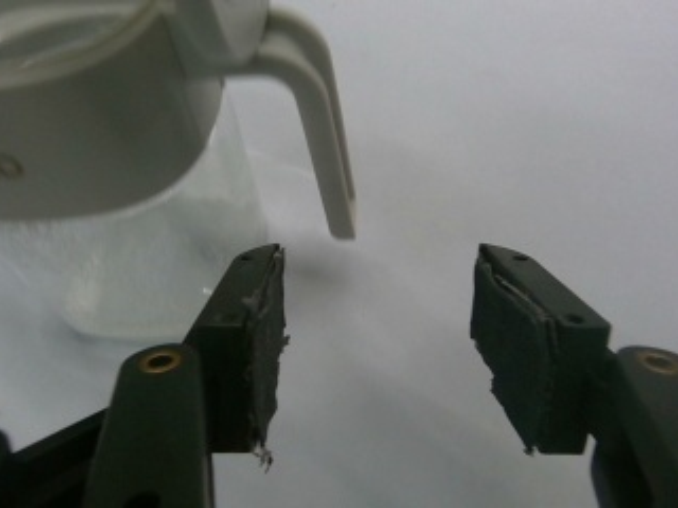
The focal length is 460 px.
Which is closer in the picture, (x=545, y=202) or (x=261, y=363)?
(x=261, y=363)

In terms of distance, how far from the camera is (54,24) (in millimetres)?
142

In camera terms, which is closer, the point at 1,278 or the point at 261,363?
the point at 261,363

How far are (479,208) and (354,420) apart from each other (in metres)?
0.10

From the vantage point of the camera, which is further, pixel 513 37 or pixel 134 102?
pixel 513 37

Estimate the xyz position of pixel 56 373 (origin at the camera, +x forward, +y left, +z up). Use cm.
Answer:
(16.2, 10.1, -4.3)

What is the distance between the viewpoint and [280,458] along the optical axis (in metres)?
0.14

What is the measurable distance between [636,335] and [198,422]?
152 millimetres

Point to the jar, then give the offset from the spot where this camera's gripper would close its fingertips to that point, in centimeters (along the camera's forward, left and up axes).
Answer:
(73,149), offset (-1.9, 6.3, 3.0)

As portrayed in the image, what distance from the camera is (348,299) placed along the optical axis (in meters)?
0.17

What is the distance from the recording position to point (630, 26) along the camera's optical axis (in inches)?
10.71

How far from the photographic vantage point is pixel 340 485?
0.436 ft

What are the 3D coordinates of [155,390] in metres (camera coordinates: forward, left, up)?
(0.063, 0.025, -0.019)

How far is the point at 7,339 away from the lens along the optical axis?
172 millimetres

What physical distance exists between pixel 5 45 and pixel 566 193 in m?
0.21

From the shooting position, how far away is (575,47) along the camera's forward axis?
262 mm

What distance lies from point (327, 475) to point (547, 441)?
0.257 ft

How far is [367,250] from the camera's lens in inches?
7.20
